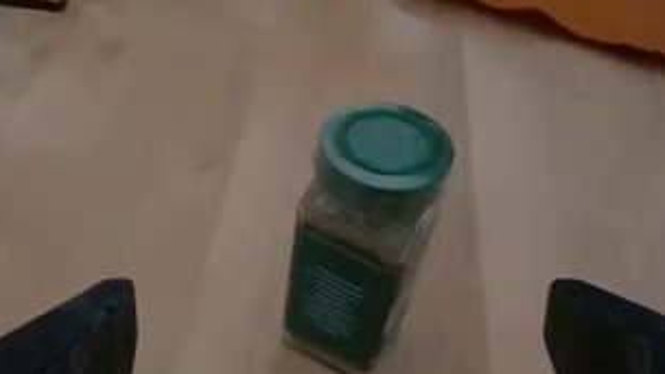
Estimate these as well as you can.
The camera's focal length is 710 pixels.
Query: With the gripper opened to 0.9 inches, will the green-lidded spice jar near column 386, row 158 fit between the fingers? (Y/N)
Result: N
